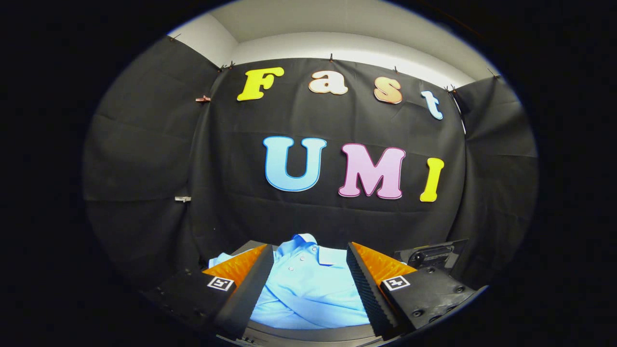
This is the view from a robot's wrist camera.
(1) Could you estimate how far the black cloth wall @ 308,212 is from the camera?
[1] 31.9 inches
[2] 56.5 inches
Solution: 1
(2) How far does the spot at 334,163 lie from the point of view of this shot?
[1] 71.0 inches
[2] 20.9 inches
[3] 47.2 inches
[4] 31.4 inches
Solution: 4
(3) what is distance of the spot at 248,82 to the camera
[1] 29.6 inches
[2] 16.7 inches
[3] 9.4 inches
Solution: 1
